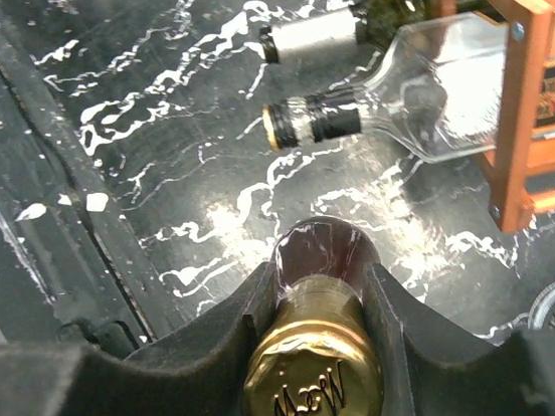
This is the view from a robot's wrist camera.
farther item, pixel x=472, y=146 vs pixel x=332, y=3 - pixel x=332, y=3
pixel x=502, y=144 z-depth - 21.2cm
estimated depth of pixel x=56, y=107 - 44.0cm
pixel x=343, y=385/pixel x=52, y=274 closer to camera - pixel x=343, y=385
pixel x=256, y=412 depth from viewpoint - 9.4cm
spatial distance pixel x=343, y=385 to pixel x=256, y=412 - 2.0cm
pixel x=332, y=3 ↔ pixel x=56, y=107 distance - 27.9cm
